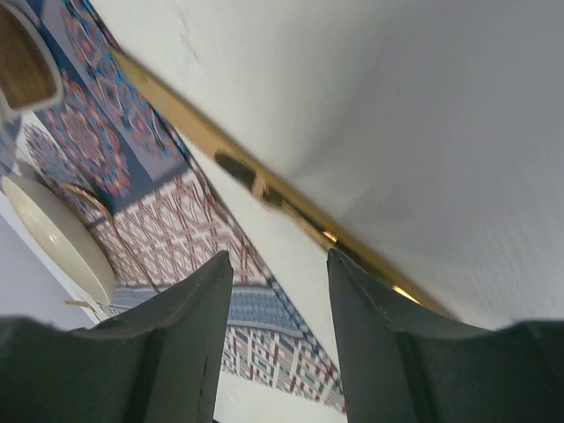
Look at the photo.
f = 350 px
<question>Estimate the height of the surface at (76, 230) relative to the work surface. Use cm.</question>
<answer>1.6 cm</answer>
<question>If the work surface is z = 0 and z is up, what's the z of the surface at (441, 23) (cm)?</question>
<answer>0.0 cm</answer>
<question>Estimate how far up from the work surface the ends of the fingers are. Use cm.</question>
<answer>2.6 cm</answer>
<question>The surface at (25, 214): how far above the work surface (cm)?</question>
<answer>2.2 cm</answer>
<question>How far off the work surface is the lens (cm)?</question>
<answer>10.7 cm</answer>
